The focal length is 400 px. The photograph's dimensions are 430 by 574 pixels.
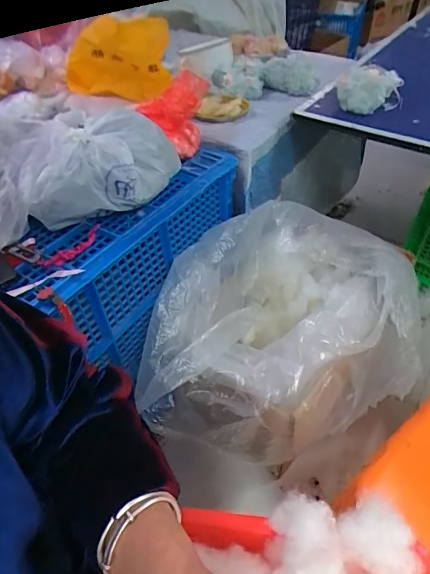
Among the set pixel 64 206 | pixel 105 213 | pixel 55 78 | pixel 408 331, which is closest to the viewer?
pixel 64 206

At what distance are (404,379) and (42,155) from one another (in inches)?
27.11

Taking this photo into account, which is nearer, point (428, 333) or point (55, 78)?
point (55, 78)

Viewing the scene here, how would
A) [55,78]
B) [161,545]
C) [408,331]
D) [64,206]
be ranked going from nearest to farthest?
[161,545]
[64,206]
[408,331]
[55,78]

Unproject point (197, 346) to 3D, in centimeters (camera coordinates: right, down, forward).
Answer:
(-3.0, 9.8, 66.4)

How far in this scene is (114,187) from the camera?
1.937 ft

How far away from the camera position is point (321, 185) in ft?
3.078

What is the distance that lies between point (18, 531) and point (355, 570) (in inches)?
10.23

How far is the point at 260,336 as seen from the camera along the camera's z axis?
88.1 centimetres

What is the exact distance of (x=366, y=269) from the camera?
0.770 metres

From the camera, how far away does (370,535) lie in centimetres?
30.5

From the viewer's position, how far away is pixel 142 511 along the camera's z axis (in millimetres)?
279

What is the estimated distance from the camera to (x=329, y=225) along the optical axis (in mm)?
809

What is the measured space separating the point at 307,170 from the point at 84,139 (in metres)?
0.529

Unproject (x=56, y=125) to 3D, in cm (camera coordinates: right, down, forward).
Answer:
(-23.0, -23.6, 58.6)

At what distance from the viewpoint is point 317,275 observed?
801mm

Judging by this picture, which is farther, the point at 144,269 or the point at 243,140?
the point at 243,140

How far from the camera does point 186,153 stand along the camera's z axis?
735 mm

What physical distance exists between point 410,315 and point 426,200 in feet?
1.856

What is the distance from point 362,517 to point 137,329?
0.507 m

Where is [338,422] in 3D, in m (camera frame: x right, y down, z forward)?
(0.223, 0.244, 0.723)

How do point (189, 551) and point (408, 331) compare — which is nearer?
point (189, 551)

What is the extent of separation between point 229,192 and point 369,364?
423 mm
